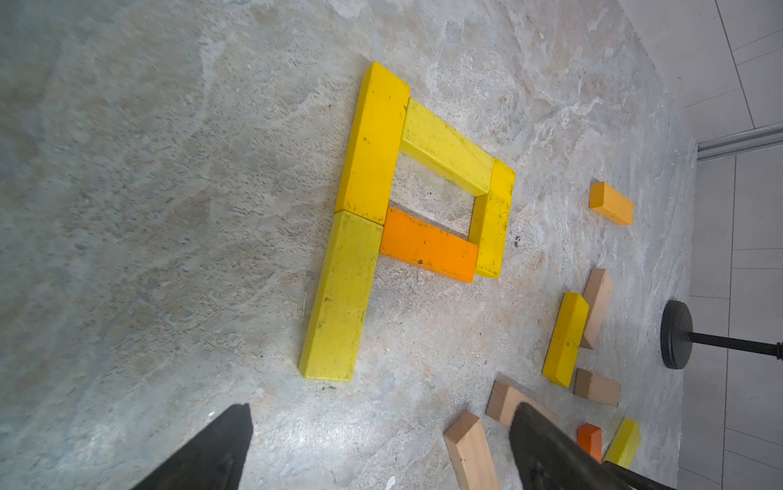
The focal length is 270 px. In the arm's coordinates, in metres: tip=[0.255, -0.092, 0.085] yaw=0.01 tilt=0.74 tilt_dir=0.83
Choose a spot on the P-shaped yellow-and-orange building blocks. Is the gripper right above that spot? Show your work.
P-shaped yellow-and-orange building blocks: at (428, 246)
Going straight down, the gripper lands at: (320, 363)
Error right in the picture ≈ 0.073 m
Error up in the picture ≈ 0.061 m
Picture right, in the arm's axes = (cos(yaw), sin(yaw)) = (cos(0.01), sin(0.01)) = (1.000, 0.010)
Picture up, in the arm's axes = (-sin(yaw), cos(yaw)) = (-0.010, 1.000)
Move = error right · picture right + error up · picture up = 0.073 · (1.000, 0.010) + 0.061 · (-0.010, 1.000) = (0.072, 0.062) m
Goal = tip + move = (0.255, -0.092) + (0.072, 0.062) = (0.327, -0.030) m
Distance to move = √(0.072² + 0.062²) = 0.095 m
Lined up (within 0.02 m)? 0.095 ≥ 0.02, so no
